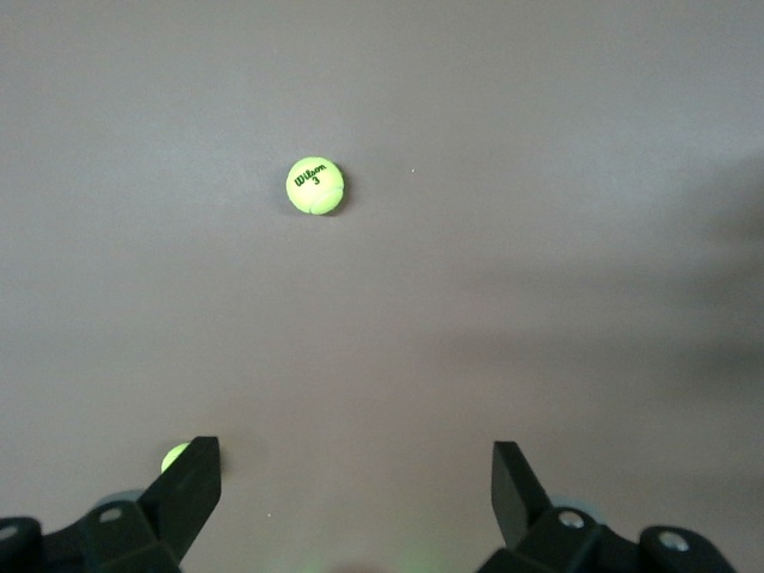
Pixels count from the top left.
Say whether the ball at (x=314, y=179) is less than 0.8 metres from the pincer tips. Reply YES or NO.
YES
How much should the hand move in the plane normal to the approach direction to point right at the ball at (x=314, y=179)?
0.073 metres left / 0.159 metres up
